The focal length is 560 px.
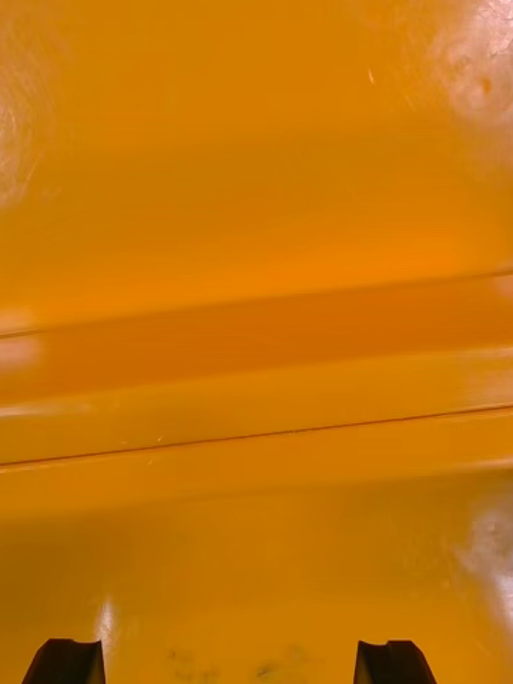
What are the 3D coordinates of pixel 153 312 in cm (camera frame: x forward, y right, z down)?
(18.4, -3.4, -0.9)

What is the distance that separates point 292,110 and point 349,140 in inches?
0.76

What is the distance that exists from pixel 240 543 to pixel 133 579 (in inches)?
1.73

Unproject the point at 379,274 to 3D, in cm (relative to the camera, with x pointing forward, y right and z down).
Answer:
(18.4, 3.9, -2.1)

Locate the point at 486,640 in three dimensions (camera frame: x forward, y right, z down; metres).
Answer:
(0.218, 0.092, 0.119)

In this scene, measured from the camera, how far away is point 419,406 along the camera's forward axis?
0.414 feet

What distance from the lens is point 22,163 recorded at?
173 mm

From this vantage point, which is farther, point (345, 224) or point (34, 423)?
point (345, 224)

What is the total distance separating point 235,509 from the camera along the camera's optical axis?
202 millimetres

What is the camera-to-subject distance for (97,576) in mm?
207

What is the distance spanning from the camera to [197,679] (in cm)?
21.9

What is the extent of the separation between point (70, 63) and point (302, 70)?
6.8 cm

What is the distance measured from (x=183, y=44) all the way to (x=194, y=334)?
8.4 centimetres

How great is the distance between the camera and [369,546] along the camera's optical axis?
0.679 ft

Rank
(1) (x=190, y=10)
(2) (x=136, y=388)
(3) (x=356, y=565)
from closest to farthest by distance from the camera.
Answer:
(2) (x=136, y=388) → (1) (x=190, y=10) → (3) (x=356, y=565)

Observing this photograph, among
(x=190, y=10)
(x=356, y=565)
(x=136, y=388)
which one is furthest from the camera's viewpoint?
(x=356, y=565)

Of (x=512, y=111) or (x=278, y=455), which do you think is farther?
(x=512, y=111)

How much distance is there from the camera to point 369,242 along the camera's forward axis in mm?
182

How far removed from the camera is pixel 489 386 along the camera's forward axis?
0.126m

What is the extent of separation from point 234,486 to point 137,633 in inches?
4.91

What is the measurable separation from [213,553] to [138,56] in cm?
16.8

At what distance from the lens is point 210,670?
0.218m

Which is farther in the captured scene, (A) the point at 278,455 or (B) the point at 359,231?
(B) the point at 359,231
